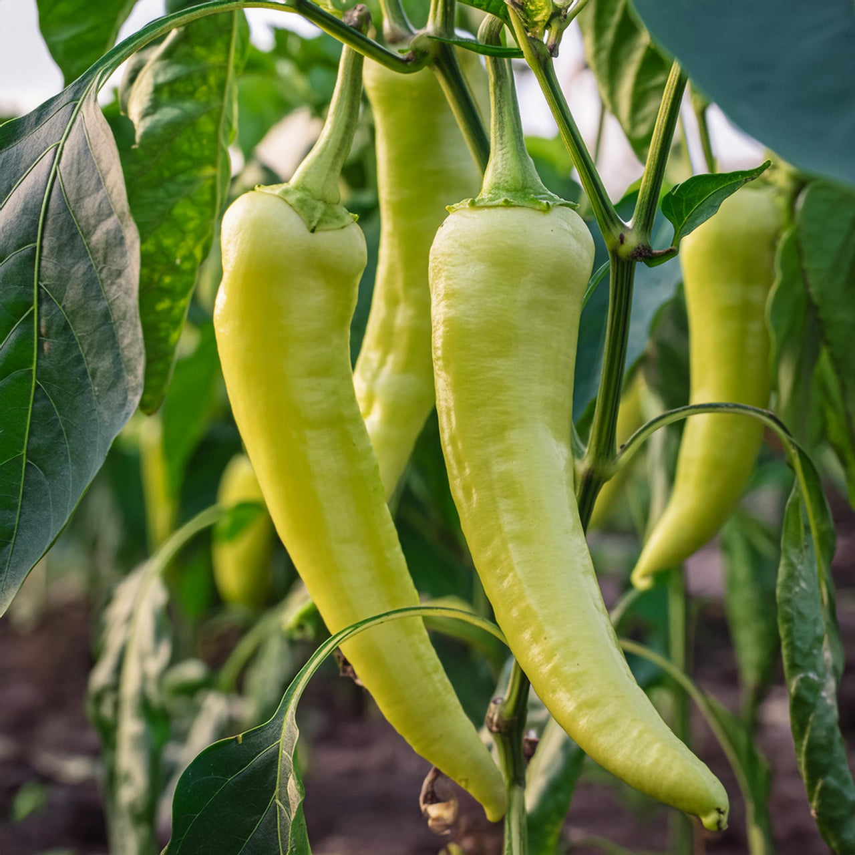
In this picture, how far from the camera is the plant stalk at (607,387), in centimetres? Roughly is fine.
35 centimetres
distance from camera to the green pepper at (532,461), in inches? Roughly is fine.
13 inches
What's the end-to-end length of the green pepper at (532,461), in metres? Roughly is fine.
0.17 metres
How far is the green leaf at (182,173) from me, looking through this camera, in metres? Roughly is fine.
0.42 metres
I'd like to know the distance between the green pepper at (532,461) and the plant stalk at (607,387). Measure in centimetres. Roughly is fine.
4 centimetres
